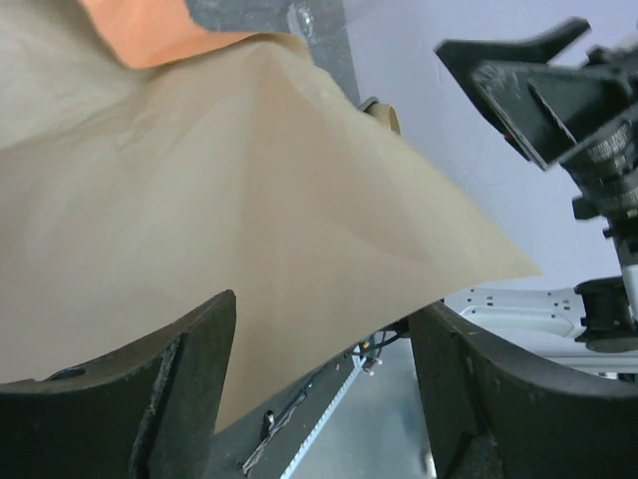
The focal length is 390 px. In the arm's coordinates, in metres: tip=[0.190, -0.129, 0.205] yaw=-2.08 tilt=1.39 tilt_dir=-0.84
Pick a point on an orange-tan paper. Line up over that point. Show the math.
Orange-tan paper: pixel (166, 187)
Going straight down, the gripper lands at: (49, 320)
Offset right in the image ≈ 0.031 m
Offset up in the image ≈ 0.092 m
Image right, in the arm's axes = (cos(yaw), sin(yaw)) = (cos(-2.08), sin(-2.08)) = (-0.487, -0.873)
Image up, in the arm's axes = (-sin(yaw), cos(yaw)) = (0.873, -0.487)
Move = offset right * image right + offset up * image up = 0.031 * (-0.487, -0.873) + 0.092 * (0.873, -0.487) = (0.065, -0.072) m
Goal = tip + move = (0.190, -0.129) + (0.065, -0.072) = (0.255, -0.201) m
Distance to move = sqrt(0.065^2 + (-0.072)^2) = 0.097 m
Lined up to begin with (within 0.02 m)? 0.097 >= 0.02, so no
